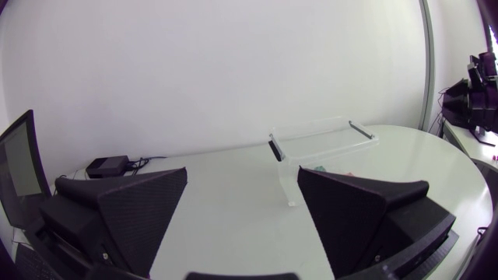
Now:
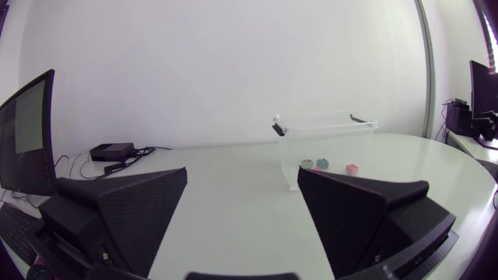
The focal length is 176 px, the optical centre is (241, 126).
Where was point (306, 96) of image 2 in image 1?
[302, 92]
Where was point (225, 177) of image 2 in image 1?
[224, 191]
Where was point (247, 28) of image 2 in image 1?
[235, 23]
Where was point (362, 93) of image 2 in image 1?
[359, 86]
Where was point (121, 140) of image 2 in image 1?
[115, 153]
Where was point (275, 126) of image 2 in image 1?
[271, 143]
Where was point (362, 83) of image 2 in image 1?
[359, 75]
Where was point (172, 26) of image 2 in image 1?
[151, 28]
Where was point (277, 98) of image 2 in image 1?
[271, 97]
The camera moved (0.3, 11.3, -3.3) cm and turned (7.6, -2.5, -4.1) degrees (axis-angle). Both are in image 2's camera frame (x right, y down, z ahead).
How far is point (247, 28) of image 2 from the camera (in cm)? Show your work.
Same point in image 1: (235, 23)
Lens distortion: too large to triangulate
Depth by eye ≈ 69.4 cm
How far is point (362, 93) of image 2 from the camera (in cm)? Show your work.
Same point in image 1: (359, 86)
Lens distortion: too large to triangulate
Depth by eye ≈ 77.8 cm
